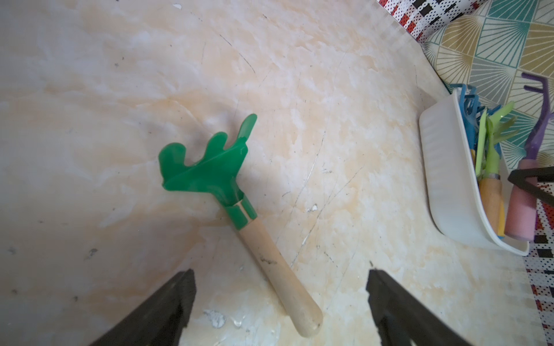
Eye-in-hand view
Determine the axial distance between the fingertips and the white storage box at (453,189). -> 0.172 metres ahead.
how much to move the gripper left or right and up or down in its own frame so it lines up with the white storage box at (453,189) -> It's 0.245 metres to the right and 0.057 metres down.
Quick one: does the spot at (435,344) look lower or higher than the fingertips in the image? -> The spot at (435,344) is lower in the image.
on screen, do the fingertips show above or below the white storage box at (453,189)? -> In the picture, the fingertips are below the white storage box at (453,189).
